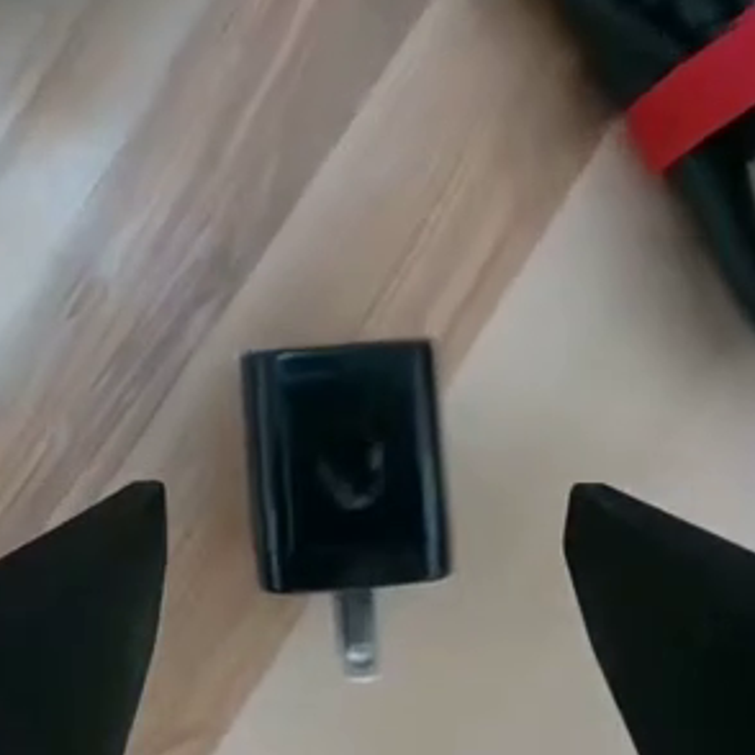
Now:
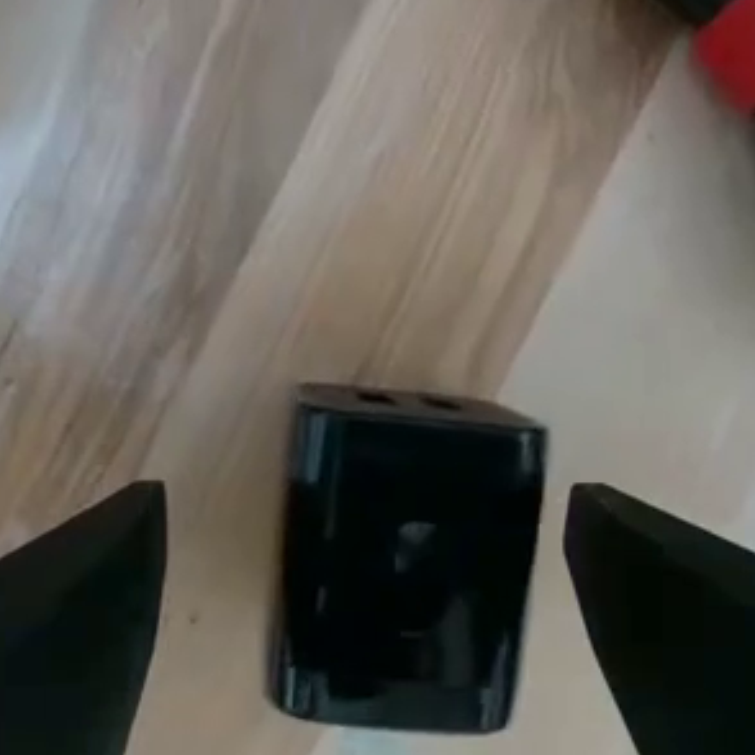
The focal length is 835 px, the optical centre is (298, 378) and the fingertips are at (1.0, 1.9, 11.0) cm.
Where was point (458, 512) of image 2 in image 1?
[377, 410]
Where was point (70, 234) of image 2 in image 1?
[137, 209]
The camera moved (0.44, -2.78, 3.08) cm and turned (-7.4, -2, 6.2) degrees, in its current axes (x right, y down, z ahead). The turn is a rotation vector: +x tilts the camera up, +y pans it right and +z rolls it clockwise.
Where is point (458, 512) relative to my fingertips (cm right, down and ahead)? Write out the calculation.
In image 1: (377, 410)
Lens distortion: small
Corrected for the turn = (377, 410) rotated by (7.4, 2, -6.2) degrees = (404, 292)
Disparity in y = 292 - 512 = -220 px
Pixels from centre = 292 - 378 = -86 px
Depth = (focal length * move down - pixels from centre * move ahead) / disparity = (835 * (-2.78) - (-86) * 3.08) / (-220) = (-2321.3 - (-264.88)) / (-220) = -2056.42 / (-220) = 9.3 cm
Right of the camera = (x - centre x) * depth / focal length = (458 - 298) * 9.3 / 835 = 1.8 cm
Down from the camera = (y - centre y) * depth / focal length = (512 - 378) * 9.3 / 835 = 1.5 cm
Offset = (right, down, depth) - fingertips = (1.8, 1.5, 9.3) - (1.0, 1.9, 11.0) = (0.8, -0.4, -1.7) cm
Between the fingers? yes
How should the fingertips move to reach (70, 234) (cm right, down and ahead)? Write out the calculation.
In image 1: (137, 209)
Lens distortion: small
Corrected for the turn = (137, 209) rotated by (7.4, 2, -6.2) degrees = (138, 112)
Disparity in y = 112 - 234 = -122 px
Pixels from centre = 112 - 378 = -266 px
Depth = (focal length * move down - pixels from centre * move ahead) / disparity = (835 * (-2.78) - (-266) * 3.08) / (-122) = (-2321.3 - (-819.28)) / (-122) = -1502.02 / (-122) = 12.3 cm
Right of the camera = (x - centre x) * depth / focal length = (70 - 298) * 12.3 / 835 = -3.4 cm
Down from the camera = (y - centre y) * depth / focal length = (234 - 378) * 12.3 / 835 = -2.1 cm
Offset = (right, down, depth) - fingertips = (-3.4, -2.1, 12.3) - (1.0, 1.9, 11.0) = (-4.4, -4.0, 1.3) cm
Between the fingers? no
